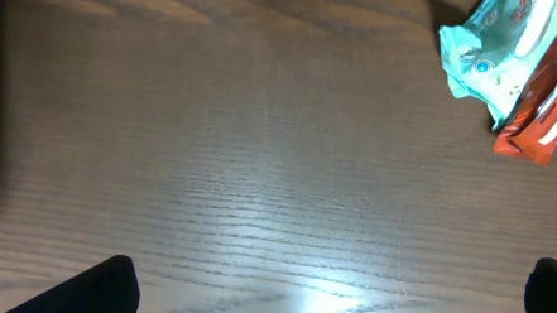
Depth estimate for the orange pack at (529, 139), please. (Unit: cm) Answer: 26.0 cm.
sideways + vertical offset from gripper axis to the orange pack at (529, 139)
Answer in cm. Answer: 12.8 cm right, then 4.4 cm down.
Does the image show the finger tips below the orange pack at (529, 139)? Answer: Yes.
